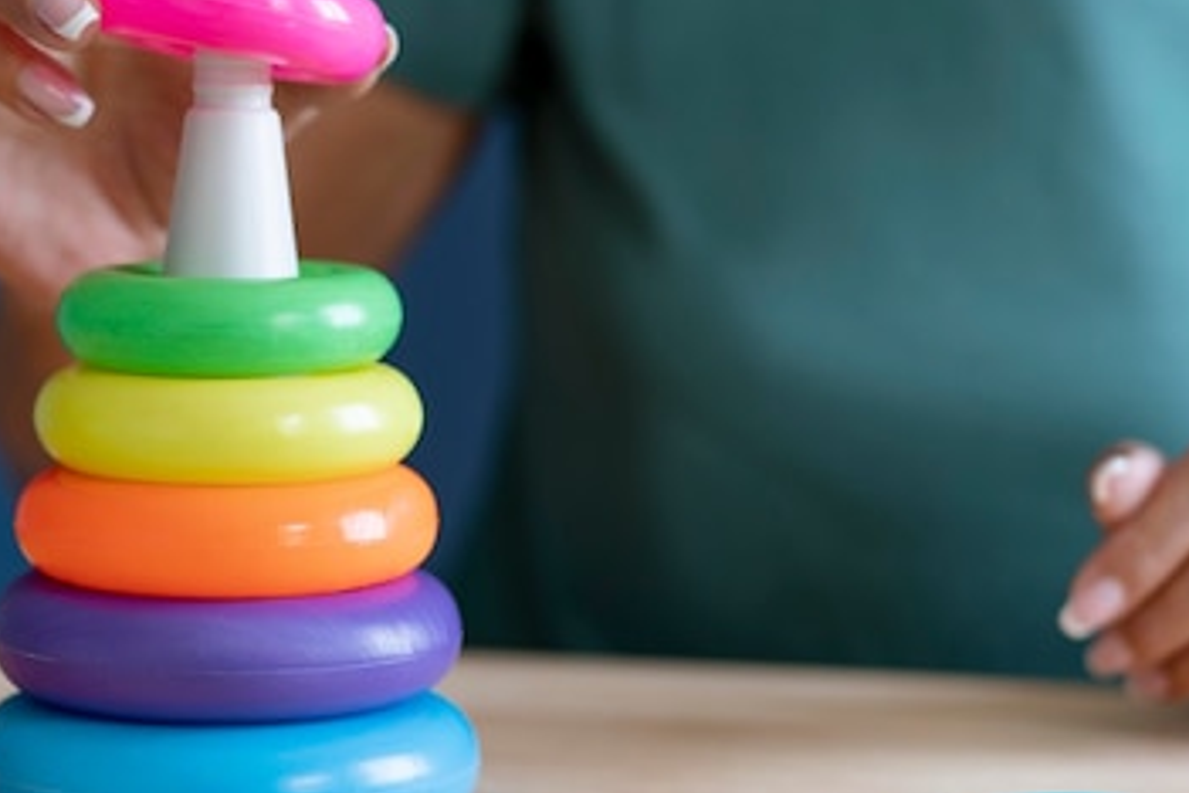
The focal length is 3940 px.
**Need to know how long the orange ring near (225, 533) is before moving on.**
8.6 centimeters.

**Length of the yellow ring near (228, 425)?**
7.7 centimeters.

